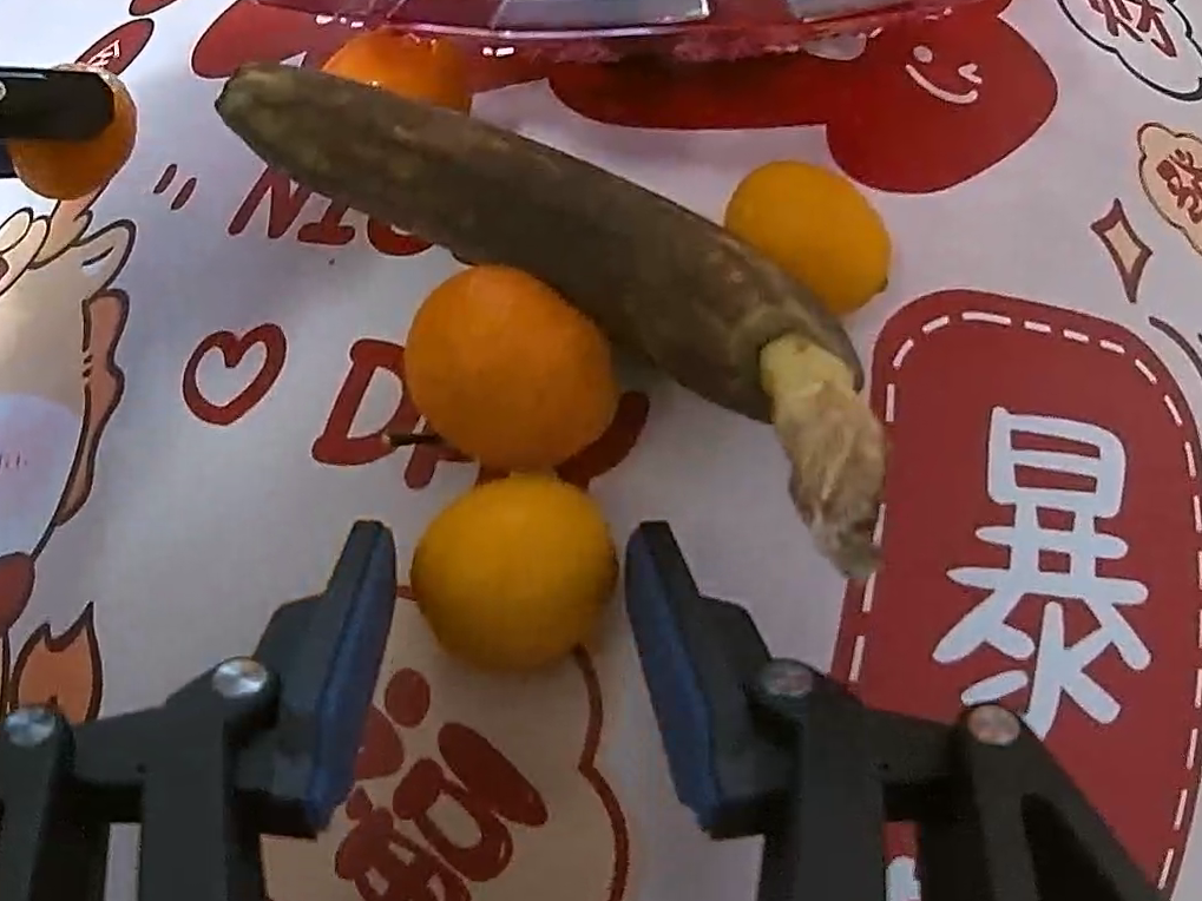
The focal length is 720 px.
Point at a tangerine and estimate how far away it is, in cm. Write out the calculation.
Position in the image: (508, 374)
Opposite edges: (421, 303), (592, 441)
Size in the image = √((592 − 421)² + (441 − 303)²) = 220 px
Real size ≈ 4.0 cm
Distance from the camera = focal length × real size ÷ size in the image = 720 × 4.0 ÷ 220 = 13.1 cm
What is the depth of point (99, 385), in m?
0.18
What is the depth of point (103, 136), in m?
0.17
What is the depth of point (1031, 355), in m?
0.13
